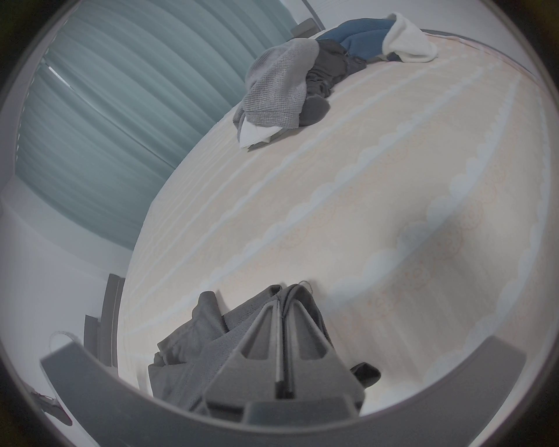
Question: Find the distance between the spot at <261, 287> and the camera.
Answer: Approx. 12.4 cm

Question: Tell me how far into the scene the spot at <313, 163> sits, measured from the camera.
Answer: Approx. 15.6 cm

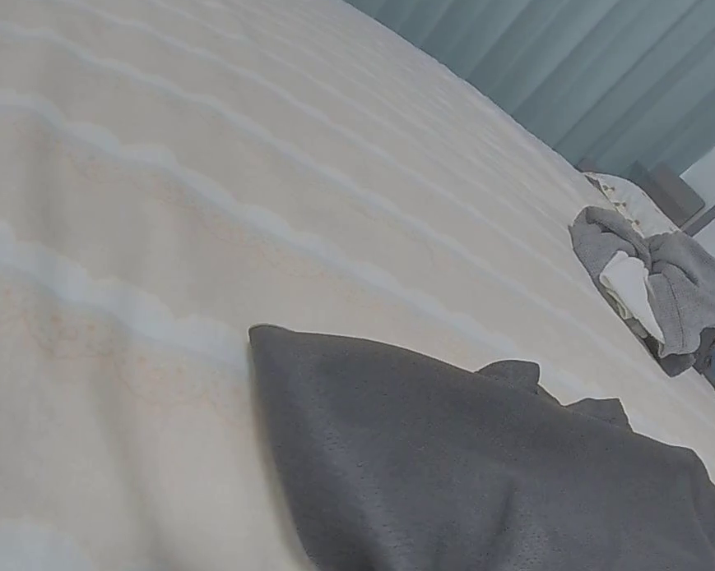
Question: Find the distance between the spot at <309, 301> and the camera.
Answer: Approx. 16.8 cm

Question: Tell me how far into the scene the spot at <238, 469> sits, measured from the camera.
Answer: Approx. 10.4 cm

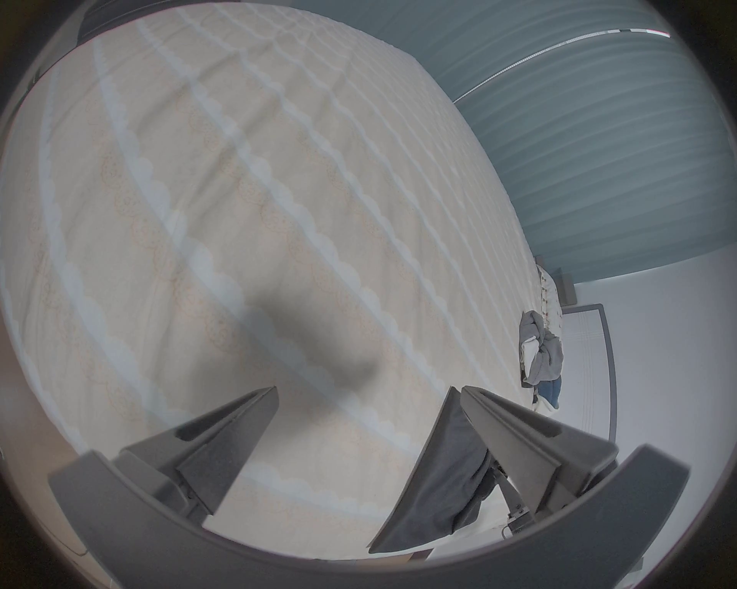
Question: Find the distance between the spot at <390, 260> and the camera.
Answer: Approx. 19.7 cm

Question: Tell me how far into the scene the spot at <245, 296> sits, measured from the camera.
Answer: Approx. 11.2 cm

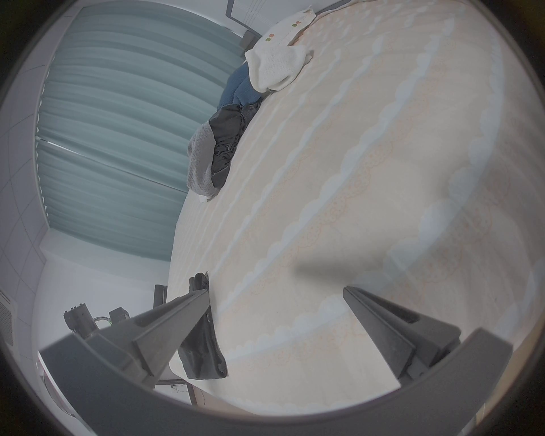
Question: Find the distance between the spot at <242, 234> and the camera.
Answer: Approx. 21.6 cm

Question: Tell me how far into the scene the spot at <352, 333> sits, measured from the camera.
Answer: Approx. 7.3 cm

